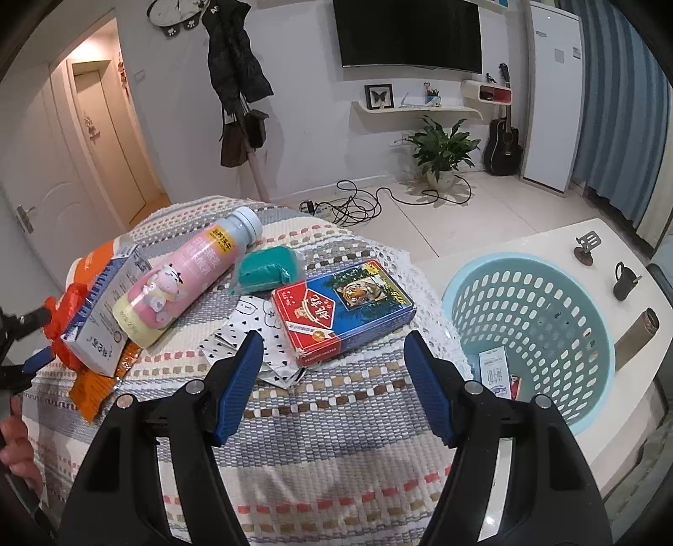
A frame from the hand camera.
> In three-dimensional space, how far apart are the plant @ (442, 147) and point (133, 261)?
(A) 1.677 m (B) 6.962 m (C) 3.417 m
A
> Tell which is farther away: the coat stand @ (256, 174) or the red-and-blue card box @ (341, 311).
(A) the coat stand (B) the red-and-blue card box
A
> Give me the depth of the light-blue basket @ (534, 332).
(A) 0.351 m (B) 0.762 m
A
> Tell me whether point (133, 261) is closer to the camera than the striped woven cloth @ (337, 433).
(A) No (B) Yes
A
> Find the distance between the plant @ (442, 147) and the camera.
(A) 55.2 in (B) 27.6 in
A
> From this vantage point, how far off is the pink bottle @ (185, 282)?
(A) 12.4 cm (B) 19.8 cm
B
